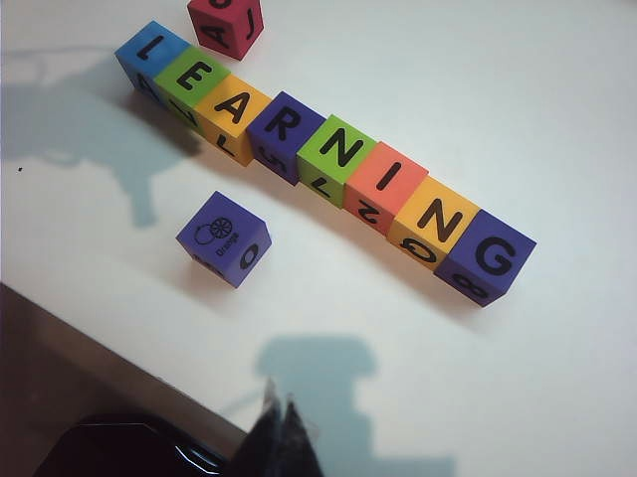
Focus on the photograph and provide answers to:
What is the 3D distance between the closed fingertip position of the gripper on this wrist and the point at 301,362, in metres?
0.29

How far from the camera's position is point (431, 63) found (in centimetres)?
48.4

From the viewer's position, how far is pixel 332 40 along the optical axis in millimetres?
495

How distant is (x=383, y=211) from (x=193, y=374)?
20.8 centimetres

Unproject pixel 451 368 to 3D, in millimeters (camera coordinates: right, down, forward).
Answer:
(106, 110, 378)

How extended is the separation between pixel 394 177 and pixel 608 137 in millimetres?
239

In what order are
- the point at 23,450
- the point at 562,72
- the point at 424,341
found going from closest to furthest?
the point at 424,341
the point at 562,72
the point at 23,450

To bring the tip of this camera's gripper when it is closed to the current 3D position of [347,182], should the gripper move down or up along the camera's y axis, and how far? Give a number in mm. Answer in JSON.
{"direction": "up", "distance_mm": 83}

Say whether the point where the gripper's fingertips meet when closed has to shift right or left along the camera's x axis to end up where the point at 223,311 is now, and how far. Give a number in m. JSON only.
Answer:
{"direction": "left", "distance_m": 0.079}

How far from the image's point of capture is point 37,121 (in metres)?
0.46

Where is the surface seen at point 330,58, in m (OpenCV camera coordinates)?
(0.007, -0.192, 0.487)

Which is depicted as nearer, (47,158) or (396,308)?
(396,308)

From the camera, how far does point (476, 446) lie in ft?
1.18

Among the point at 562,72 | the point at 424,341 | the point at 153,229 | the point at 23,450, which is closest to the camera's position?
the point at 424,341

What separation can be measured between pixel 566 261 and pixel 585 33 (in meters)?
0.27

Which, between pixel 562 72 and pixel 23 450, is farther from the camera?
pixel 23 450

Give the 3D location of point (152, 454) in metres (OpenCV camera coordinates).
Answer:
(-0.371, 0.472, 0.985)

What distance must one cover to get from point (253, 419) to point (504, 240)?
0.810 feet

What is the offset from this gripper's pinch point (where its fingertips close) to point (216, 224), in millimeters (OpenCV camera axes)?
(-78, -48, 271)

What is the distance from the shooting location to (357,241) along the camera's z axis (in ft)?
1.37

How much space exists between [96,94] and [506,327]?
0.46 metres

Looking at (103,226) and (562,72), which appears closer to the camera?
(103,226)

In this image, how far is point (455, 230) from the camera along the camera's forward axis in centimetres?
36.7

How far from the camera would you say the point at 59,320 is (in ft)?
1.31

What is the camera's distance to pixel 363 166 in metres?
0.39

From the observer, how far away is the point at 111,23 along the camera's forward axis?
1.649 feet

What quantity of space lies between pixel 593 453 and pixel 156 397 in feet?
3.21
